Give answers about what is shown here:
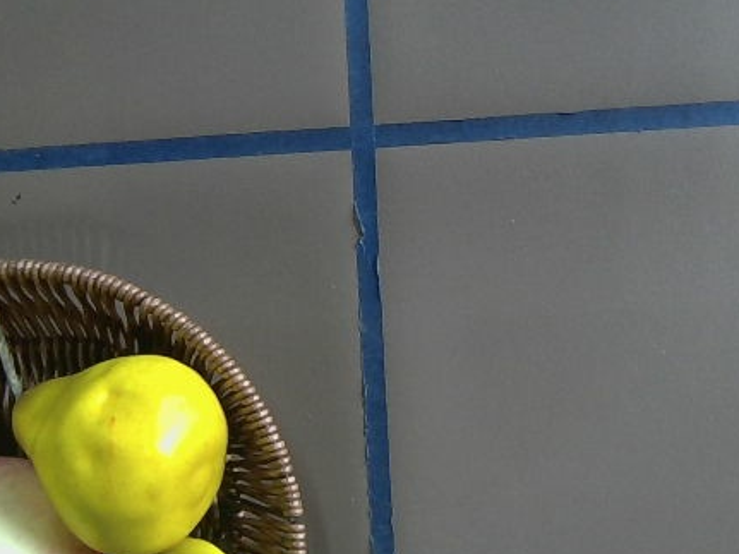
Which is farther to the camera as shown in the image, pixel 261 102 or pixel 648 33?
pixel 261 102

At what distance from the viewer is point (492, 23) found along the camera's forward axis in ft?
1.113

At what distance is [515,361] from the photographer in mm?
341

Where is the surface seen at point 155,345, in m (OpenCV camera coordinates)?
(-0.089, 0.029, 0.337)

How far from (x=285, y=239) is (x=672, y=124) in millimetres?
174

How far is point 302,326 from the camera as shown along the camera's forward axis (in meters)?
0.353

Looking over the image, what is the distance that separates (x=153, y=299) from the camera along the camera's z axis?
1.033 feet

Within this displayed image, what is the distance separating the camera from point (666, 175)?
33.0cm

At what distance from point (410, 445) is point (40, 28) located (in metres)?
0.249

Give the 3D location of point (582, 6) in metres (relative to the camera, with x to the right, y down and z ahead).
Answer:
(0.090, -0.115, 0.334)

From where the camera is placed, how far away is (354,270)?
1.147 ft

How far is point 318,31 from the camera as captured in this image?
1.149 ft

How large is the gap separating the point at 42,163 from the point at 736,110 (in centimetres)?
30.5

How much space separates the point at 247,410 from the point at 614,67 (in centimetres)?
20.8

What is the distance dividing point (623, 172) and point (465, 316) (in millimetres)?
91

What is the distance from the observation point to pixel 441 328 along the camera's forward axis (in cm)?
34.5

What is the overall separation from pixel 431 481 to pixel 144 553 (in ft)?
0.398

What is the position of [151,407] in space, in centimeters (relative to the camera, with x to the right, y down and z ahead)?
(-7.8, 4.7, 28.8)

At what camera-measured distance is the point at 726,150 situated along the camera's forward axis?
0.326 metres

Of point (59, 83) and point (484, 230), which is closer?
point (484, 230)

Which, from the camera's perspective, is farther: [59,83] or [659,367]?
[59,83]
